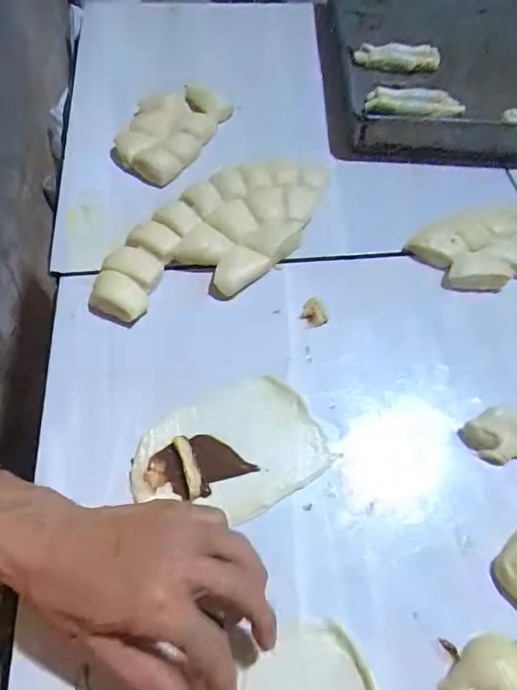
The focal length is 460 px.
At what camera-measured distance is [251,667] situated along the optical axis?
288 millimetres

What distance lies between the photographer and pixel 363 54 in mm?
592

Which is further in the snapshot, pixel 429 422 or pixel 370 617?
pixel 429 422

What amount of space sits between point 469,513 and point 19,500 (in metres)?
0.30

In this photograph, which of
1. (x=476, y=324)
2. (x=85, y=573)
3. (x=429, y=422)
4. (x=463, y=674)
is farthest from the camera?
(x=476, y=324)

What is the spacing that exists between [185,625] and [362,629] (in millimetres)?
127

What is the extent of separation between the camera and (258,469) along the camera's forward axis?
1.142 ft

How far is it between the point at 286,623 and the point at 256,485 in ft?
0.29

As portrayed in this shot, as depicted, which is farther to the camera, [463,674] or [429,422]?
[429,422]

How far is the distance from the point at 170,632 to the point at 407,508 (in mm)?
189

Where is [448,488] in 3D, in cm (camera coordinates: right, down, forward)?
(14.4, 10.9, 35.0)

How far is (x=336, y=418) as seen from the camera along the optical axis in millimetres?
373

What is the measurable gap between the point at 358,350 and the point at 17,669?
1.081ft

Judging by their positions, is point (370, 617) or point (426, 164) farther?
point (426, 164)

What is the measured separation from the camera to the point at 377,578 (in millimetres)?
317

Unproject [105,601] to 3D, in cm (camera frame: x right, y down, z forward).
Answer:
(-7.8, 13.1, 23.6)

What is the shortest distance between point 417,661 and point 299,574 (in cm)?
8.8

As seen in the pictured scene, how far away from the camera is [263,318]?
17.72 inches

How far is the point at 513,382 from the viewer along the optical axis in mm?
389

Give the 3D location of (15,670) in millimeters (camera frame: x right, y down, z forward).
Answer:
(-149, 200, 283)

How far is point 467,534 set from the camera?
1.093 feet

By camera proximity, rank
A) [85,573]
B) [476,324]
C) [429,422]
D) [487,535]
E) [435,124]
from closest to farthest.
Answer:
[85,573] → [487,535] → [429,422] → [476,324] → [435,124]

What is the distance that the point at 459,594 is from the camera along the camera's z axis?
312mm
